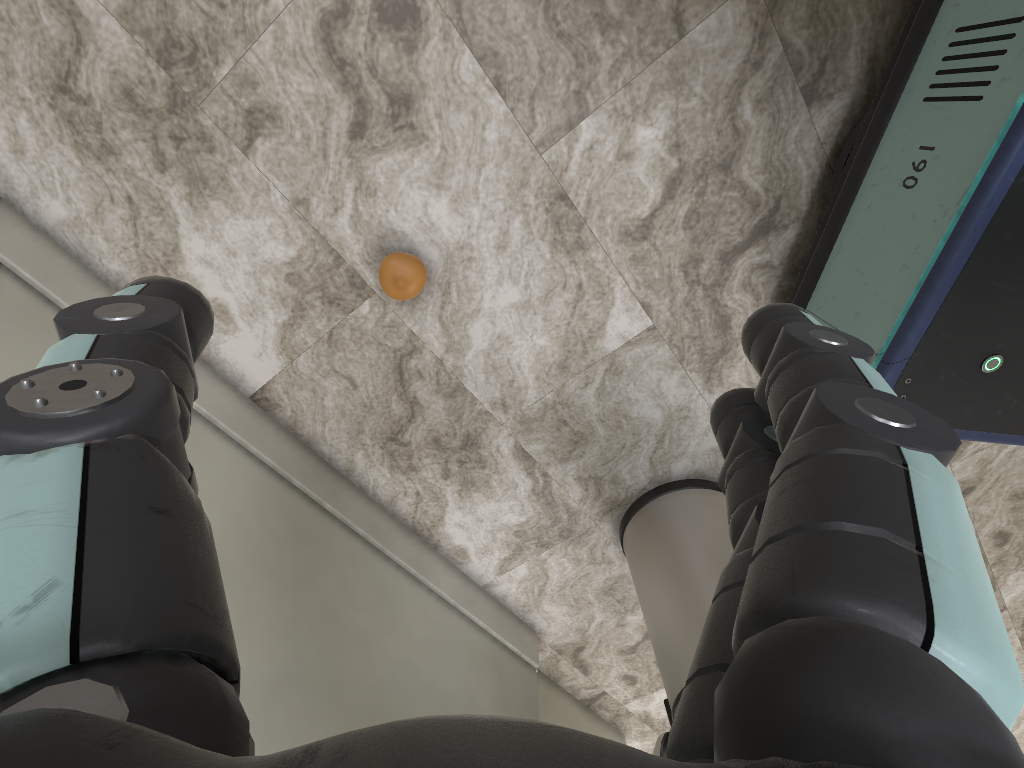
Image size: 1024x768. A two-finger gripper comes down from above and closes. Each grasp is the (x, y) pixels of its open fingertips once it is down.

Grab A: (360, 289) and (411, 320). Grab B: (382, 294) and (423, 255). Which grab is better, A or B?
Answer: B

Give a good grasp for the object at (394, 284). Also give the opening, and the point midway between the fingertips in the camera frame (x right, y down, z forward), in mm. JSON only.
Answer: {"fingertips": [[375, 259], [429, 290]], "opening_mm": 84, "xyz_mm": [-153, -152, 686]}

